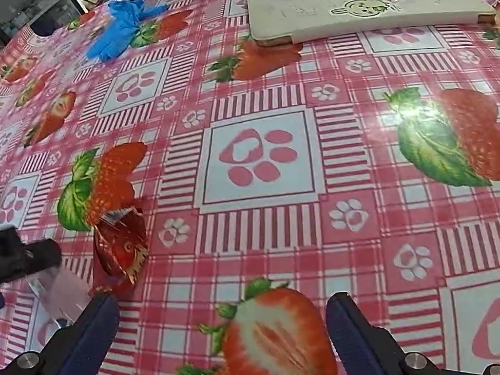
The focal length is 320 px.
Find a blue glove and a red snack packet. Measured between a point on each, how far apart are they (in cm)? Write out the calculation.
Blue glove: at (128, 14), depth ≈ 36.8 cm
Red snack packet: at (119, 236), depth ≈ 16.5 cm
Gap across the image ≈ 29.8 cm
Depth gap = 36.8 − 16.5 = 20.3 cm
Straight-line distance = √(gap across the image² + depth gap²) = √(29.8² + 20.3²) = 36.1 cm
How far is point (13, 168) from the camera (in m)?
0.307
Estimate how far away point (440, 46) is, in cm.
17.9
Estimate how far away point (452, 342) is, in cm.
10.0
